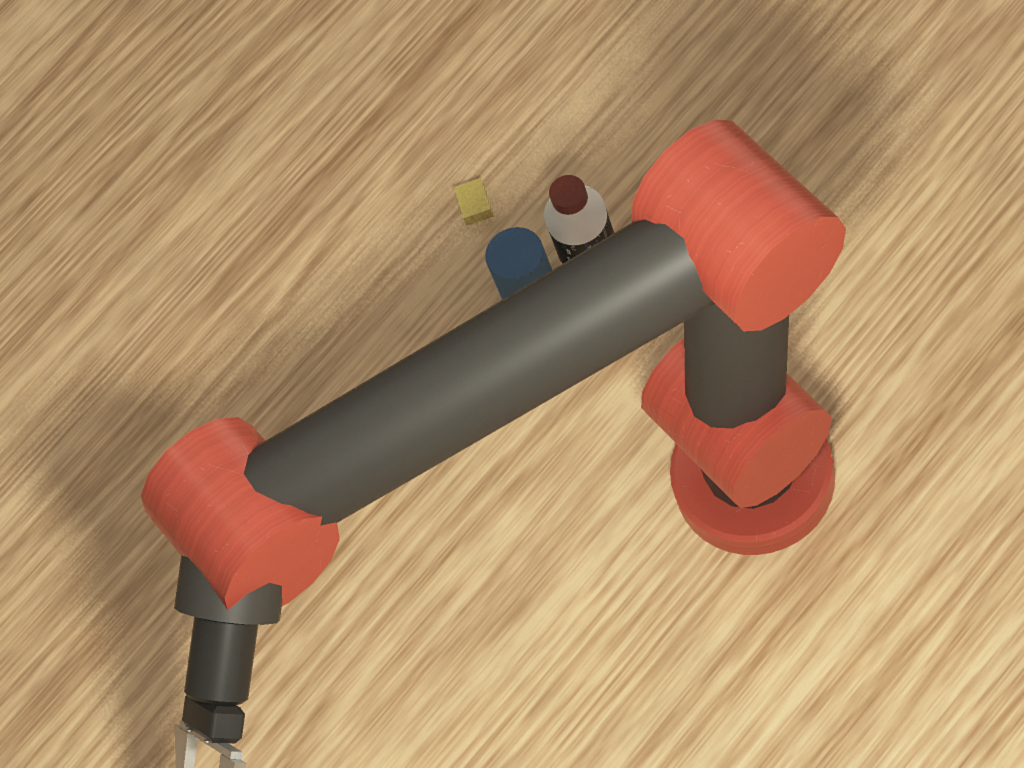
Question: Quick one: the bottle at pixel x=575, y=217 or the point at x=506, y=352, which is farther out from the camera? Tell me briefly.
Answer: The bottle at pixel x=575, y=217 sits farther back.

Question: Tell me how much more distant the block at pixel x=473, y=201 is than the point at x=663, y=397. Tell me briefly.
Answer: Just about 0.9 ft.

Question: Compute the depth of the point at x=918, y=369 in camera coordinates. Tell me briefly.
Answer: 6.5 ft or so.

Question: Is the gap between the camera and the point at x=606, y=576 smaller than 4 ft? Answer yes or no.
Answer: No.

Question: How far are the point at x=506, y=352 and the bottle at pixel x=575, y=217 from each other? Tell me briefly.
Answer: They're about 1.2 ft apart.

Question: What's the range from the camera to the point at x=527, y=266? Tell me briefly.
Answer: Approximately 6.6 ft.

